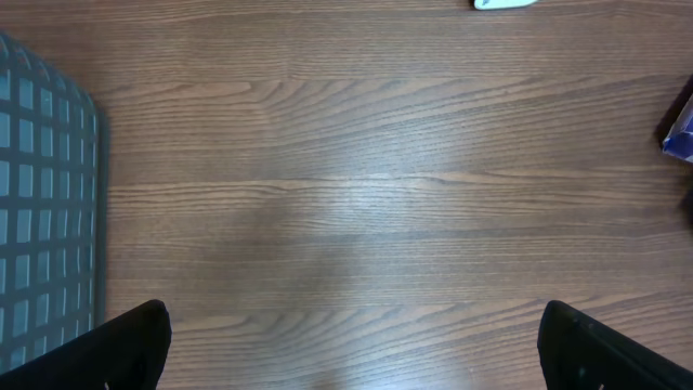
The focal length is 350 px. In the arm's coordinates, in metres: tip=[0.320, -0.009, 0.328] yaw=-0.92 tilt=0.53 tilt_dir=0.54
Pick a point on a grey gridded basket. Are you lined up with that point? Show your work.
Grey gridded basket: pixel (54, 134)
Spot straight below the gripper: (328, 242)
Offset right in the image ≈ -0.260 m
Offset up in the image ≈ 0.105 m
Image right, in the arm's axes = (cos(yaw), sin(yaw)) = (cos(-0.92), sin(-0.92)) = (0.606, -0.796)
Image up, in the arm's axes = (-sin(yaw), cos(yaw)) = (0.796, 0.606)
Move = offset right × image right + offset up × image up = -0.260 × (0.606, -0.796) + 0.105 × (0.796, 0.606) = (-0.074, 0.271) m
Goal = tip + move = (0.320, -0.009) + (-0.074, 0.271) = (0.246, 0.262) m
Distance to move = √((-0.074)² + 0.271²) = 0.281 m
Lined up (within 0.02 m)? 0.281 ≥ 0.02, so no
